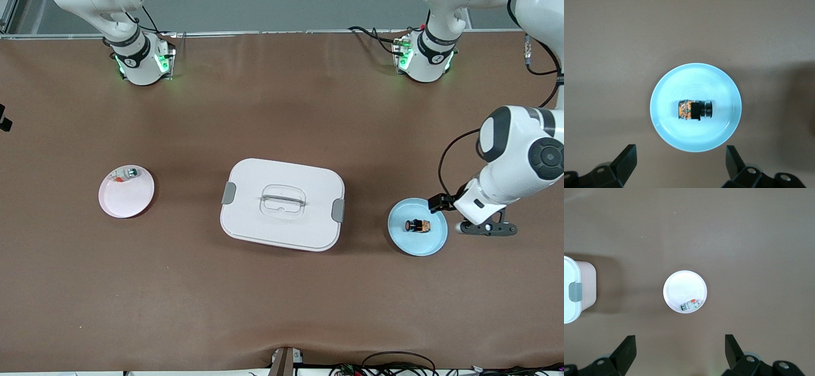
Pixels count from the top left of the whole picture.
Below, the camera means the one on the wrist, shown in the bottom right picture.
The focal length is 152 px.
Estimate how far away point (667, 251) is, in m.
0.636
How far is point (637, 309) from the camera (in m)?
0.674
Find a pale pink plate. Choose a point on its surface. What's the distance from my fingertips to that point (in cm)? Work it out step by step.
Where the fingertips would meet: at (680, 337), depth: about 16.4 cm
Pale pink plate: at (677, 288), depth: about 65.4 cm
Ahead = object depth - fingertip depth = 65.4 - 16.4 = 49.0 cm
Right of the fingertips: about -4.3 cm
Down from the fingertips: about -3.6 cm
Straight-line distance = sqrt(ahead^2 + right^2 + down^2) = sqrt(49.0^2 + (-4.3)^2 + (-3.6)^2) = 49.3 cm
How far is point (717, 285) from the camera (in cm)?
65.2
